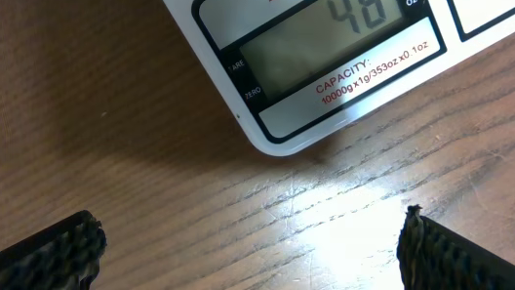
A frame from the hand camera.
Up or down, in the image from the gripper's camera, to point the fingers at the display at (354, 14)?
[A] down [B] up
[B] up
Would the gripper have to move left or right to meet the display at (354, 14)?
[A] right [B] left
[A] right
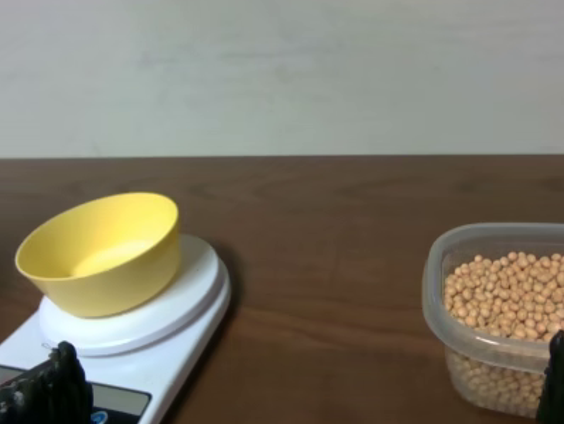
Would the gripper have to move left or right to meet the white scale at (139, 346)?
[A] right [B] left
[B] left
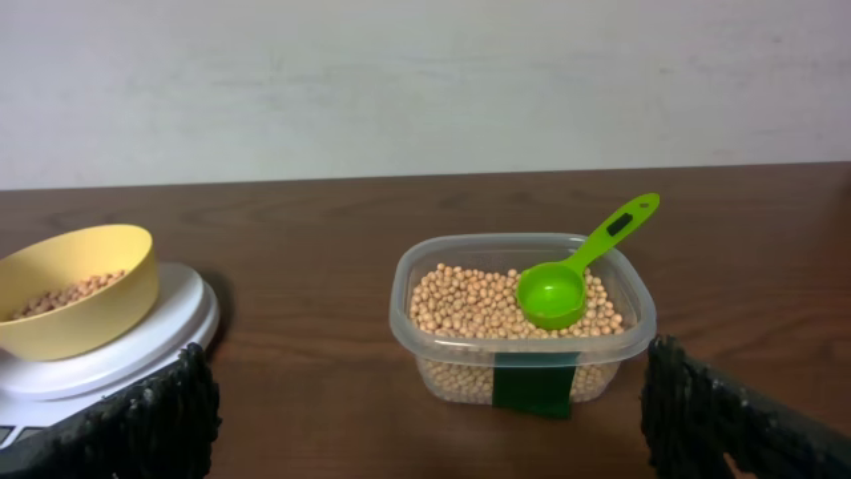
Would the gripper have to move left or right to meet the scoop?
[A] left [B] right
[B] right
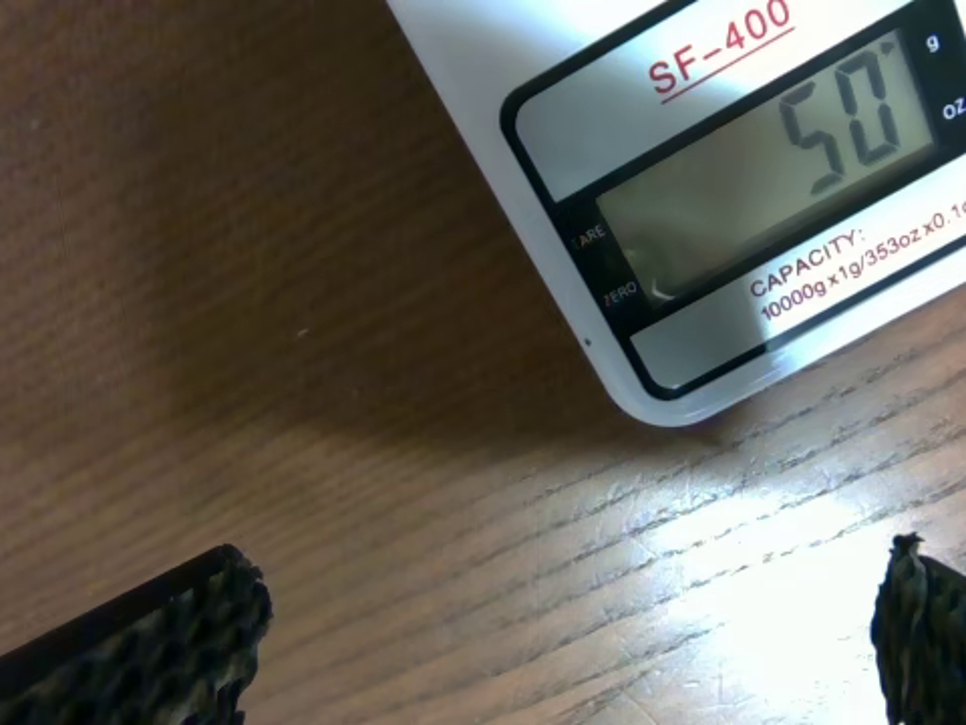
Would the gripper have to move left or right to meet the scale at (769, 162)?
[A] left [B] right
[B] right
